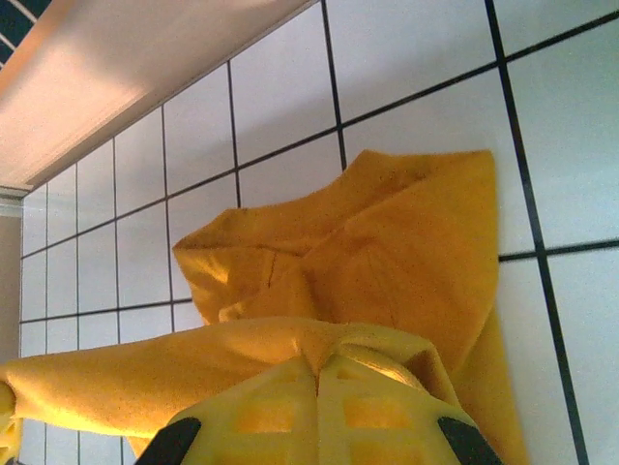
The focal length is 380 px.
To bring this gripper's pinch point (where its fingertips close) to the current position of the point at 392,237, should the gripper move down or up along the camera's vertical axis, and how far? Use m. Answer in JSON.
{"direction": "up", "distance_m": 0.034}

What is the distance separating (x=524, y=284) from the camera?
18.3cm

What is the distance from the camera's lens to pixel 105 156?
451mm

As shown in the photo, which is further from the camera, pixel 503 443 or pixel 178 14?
pixel 178 14

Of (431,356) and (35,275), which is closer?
(431,356)

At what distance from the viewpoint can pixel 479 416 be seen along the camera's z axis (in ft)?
0.60

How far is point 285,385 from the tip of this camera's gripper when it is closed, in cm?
2.0

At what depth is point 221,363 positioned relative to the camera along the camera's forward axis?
122 mm

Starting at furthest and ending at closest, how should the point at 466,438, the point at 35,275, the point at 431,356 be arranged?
the point at 35,275
the point at 431,356
the point at 466,438

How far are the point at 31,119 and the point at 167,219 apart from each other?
0.22m

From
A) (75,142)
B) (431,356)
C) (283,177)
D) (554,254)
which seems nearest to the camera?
(431,356)

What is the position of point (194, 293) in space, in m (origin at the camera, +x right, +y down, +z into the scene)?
(-0.091, 0.045, 0.303)

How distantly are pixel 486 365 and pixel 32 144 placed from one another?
0.56 metres

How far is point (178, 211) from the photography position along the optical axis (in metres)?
0.36

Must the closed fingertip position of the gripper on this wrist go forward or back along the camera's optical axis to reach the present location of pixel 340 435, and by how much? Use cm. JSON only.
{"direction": "back", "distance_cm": 3.5}

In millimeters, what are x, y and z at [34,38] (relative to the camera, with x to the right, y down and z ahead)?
(-226, -163, 312)

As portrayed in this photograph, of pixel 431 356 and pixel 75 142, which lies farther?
pixel 75 142

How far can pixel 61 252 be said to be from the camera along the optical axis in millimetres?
509

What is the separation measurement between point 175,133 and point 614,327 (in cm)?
35.9

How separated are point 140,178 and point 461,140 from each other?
324mm

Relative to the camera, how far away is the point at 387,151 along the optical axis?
0.23 metres

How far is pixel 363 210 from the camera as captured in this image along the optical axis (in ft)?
0.74

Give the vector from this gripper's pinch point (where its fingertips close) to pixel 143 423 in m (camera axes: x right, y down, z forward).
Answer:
(-0.060, 0.031, 0.039)

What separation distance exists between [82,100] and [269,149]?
0.25 meters

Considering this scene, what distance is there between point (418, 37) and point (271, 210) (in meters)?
0.15

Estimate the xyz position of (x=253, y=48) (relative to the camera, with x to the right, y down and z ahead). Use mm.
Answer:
(-45, -152, 308)

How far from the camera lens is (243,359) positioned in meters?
0.12
